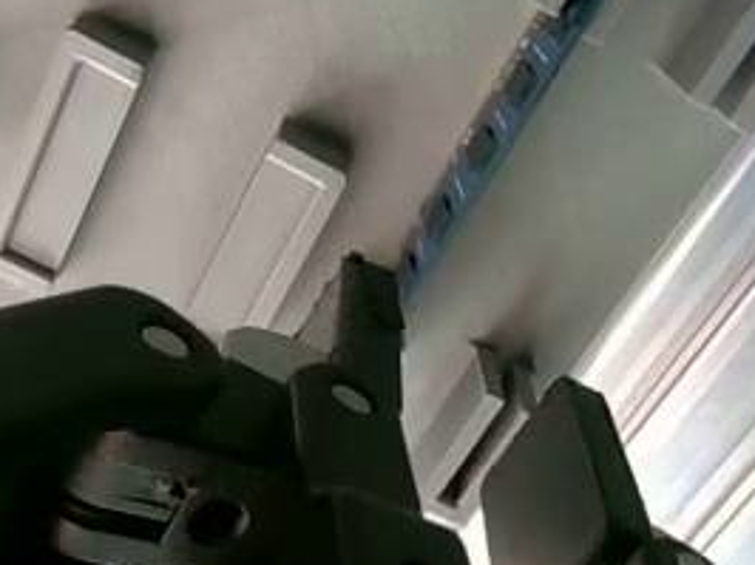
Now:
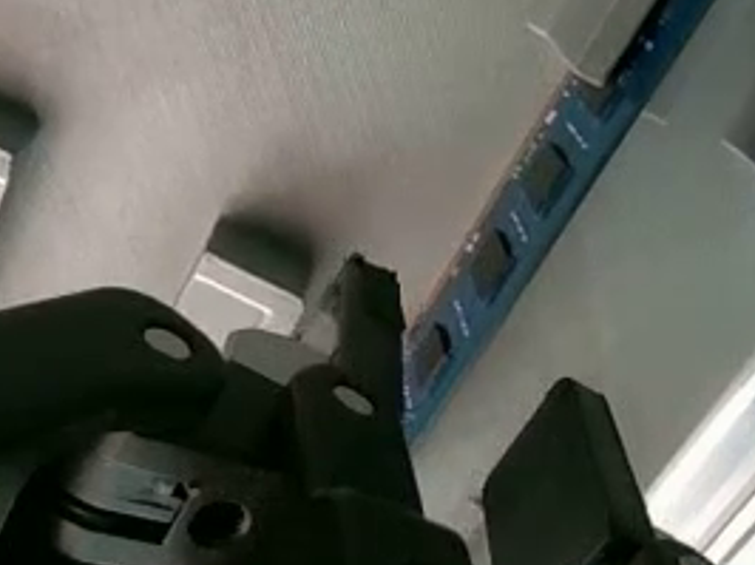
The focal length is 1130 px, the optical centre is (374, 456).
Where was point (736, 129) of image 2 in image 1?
[658, 55]
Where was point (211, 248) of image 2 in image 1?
[279, 137]
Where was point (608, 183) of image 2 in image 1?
[567, 94]
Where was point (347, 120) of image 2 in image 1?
[378, 46]
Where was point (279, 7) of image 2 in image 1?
out of view
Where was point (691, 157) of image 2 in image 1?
[626, 75]
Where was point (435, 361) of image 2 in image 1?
[440, 218]
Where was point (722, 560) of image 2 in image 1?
[659, 396]
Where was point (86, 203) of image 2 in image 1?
[188, 105]
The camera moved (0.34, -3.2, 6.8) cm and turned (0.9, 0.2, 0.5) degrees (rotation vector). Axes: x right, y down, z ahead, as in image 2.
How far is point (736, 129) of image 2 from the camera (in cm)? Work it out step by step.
Match in image 1: (658, 55)
Lens distortion: small
With the camera's turn undone = (658, 55) rotated by (-0.9, -0.2, -0.5) degrees = (649, 73)
Parallax in x = 649 - 736 = -87 px
Pixels from centre = 649 - 374 = 275 px
Depth = (focal length * move right - pixels from centre * move ahead) / parallax = (1130 * 0.34 - 275 * 6.8) / (-87) = (384.2 - 1870) / (-87) = -1485.8 / (-87) = 17.1 cm
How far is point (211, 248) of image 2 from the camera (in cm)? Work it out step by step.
Match in image 1: (279, 137)
Lens distortion: small
With the camera's turn undone = (279, 137) rotated by (-0.9, -0.2, -0.5) degrees = (273, 157)
Parallax in y = 157 - 248 = -91 px
Pixels from centre = 157 - 456 = -299 px
Depth = (focal length * move down - pixels from centre * move ahead) / parallax = (1130 * (-3.2) - (-299) * 6.8) / (-91) = (-3616 - (-2033.2)) / (-91) = -1582.8 / (-91) = 17.4 cm
